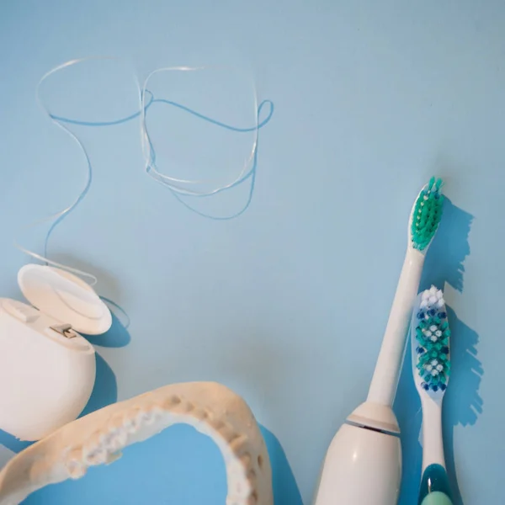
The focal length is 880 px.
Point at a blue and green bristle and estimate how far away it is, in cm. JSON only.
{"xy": [433, 342], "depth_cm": 24.9}
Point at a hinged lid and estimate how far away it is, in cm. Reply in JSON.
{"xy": [65, 298], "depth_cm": 27.0}
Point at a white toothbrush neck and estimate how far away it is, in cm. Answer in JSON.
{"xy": [396, 332], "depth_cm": 25.0}
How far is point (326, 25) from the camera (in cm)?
26.5
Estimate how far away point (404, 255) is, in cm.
26.0
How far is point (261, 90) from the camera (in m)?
0.267
